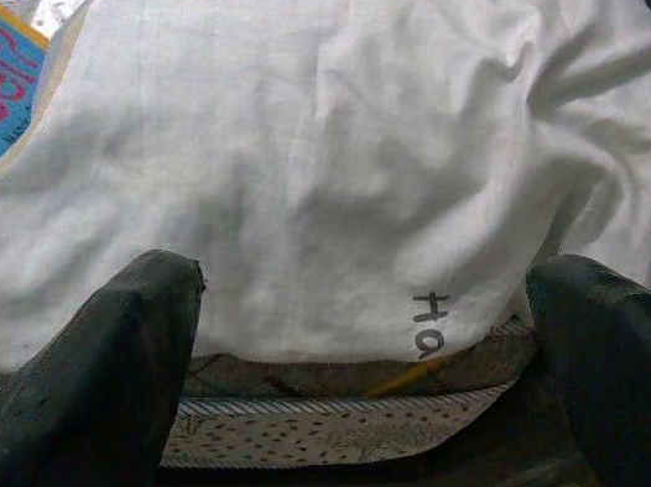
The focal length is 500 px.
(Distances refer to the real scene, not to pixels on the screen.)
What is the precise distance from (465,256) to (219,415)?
0.569 ft

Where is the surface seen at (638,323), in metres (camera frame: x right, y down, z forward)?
(0.044, 0.011, 0.070)

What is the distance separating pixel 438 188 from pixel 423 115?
0.104ft

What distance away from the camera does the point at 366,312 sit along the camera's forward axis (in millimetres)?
238

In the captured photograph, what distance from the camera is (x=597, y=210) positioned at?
9.20 inches

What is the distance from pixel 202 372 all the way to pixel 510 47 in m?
0.210

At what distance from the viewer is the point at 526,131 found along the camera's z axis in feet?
0.690

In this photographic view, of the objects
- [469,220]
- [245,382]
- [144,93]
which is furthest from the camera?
[245,382]

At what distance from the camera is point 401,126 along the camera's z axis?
0.207m

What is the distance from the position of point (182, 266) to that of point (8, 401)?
0.130 ft

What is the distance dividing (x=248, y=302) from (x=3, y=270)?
10.2 centimetres

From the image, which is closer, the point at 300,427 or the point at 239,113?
the point at 239,113

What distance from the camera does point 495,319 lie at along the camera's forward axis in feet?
0.838

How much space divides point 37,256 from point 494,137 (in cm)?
19.8

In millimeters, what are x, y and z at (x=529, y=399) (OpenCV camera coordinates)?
(144, 111, 356)

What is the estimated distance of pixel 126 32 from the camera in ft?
0.671

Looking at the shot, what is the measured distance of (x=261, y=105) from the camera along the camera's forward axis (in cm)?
20.3

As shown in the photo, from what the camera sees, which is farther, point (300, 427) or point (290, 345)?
point (300, 427)

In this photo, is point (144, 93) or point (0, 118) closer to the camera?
point (144, 93)

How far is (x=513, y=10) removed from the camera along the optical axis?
21.4cm

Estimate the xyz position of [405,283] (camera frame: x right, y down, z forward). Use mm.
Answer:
(37, 19, 235)

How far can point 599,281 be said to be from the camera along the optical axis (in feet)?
0.272

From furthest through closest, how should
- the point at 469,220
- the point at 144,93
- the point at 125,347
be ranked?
1. the point at 469,220
2. the point at 144,93
3. the point at 125,347
